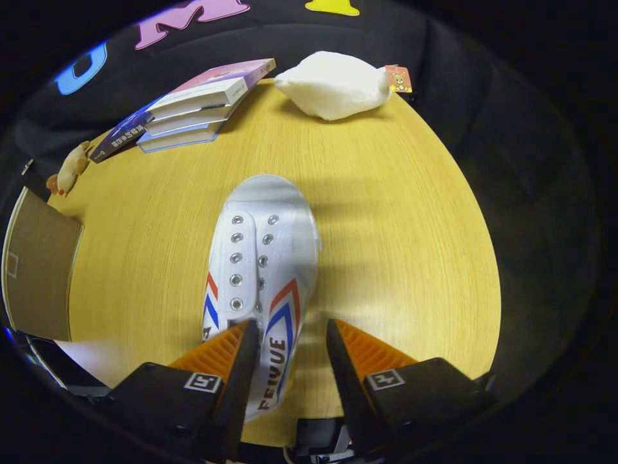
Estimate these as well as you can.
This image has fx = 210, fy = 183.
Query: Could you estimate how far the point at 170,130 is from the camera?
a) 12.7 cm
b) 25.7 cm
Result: b) 25.7 cm
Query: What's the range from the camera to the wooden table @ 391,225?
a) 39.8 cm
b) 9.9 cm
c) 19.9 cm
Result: c) 19.9 cm
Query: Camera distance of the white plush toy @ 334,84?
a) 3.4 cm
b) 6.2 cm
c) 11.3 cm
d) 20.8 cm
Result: d) 20.8 cm
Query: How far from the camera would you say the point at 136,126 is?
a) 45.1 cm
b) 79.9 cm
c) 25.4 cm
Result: c) 25.4 cm
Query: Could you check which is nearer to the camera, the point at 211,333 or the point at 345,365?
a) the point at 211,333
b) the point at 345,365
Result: b) the point at 345,365
